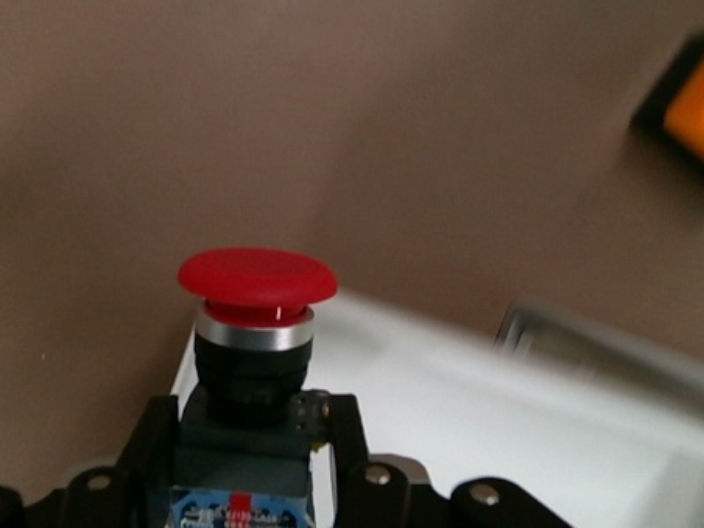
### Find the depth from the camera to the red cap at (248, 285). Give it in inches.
5.4

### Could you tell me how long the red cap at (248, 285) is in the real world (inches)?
1.4

